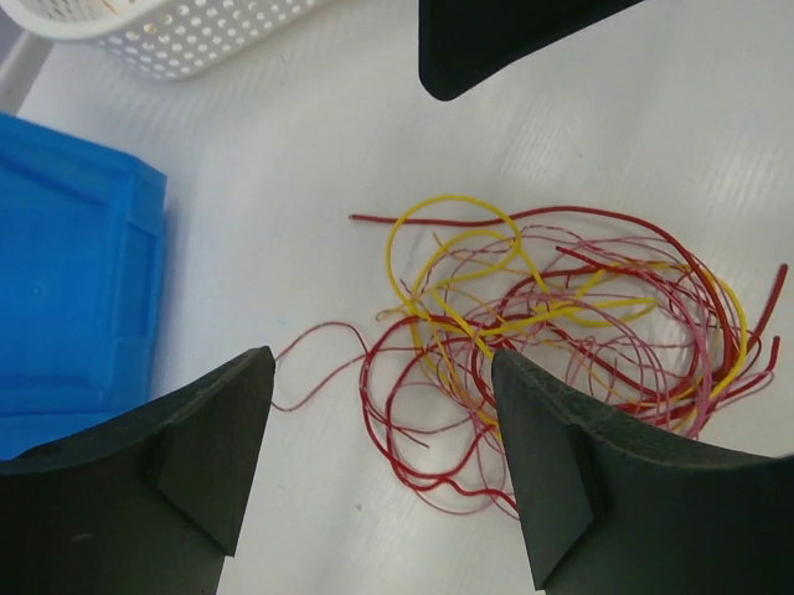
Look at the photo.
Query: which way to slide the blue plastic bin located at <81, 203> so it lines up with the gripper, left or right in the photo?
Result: right
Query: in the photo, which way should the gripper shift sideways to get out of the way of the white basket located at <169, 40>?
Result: right
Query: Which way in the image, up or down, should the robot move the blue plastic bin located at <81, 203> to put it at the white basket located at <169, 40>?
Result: up
